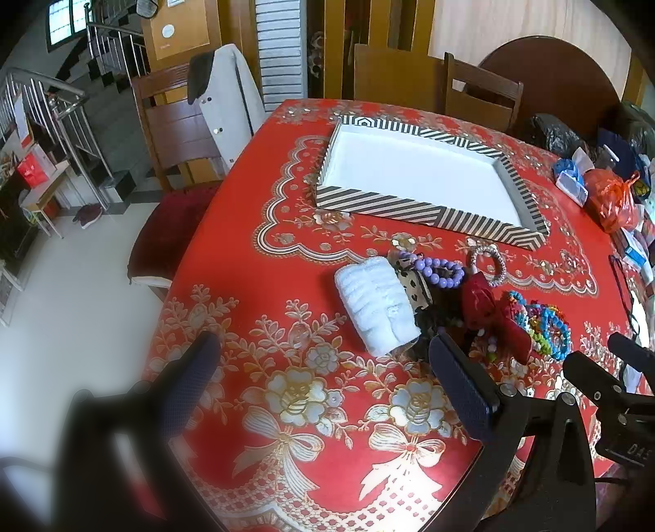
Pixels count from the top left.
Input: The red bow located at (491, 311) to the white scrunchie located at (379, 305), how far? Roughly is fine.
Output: 0.11m
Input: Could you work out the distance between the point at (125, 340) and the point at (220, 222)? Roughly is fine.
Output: 1.13m
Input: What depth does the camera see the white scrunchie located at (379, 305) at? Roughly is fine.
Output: 0.18m
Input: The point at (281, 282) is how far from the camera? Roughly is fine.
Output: 0.24m
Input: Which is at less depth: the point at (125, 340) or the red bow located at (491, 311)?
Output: the red bow located at (491, 311)
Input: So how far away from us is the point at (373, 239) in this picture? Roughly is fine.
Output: 0.28m
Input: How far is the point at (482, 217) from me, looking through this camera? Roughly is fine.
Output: 0.25m
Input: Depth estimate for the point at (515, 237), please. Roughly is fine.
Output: 0.26m
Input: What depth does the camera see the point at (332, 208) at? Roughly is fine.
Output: 0.30m
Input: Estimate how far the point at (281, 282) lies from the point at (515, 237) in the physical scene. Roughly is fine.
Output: 0.30m
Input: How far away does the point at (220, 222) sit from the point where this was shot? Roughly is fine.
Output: 0.29m
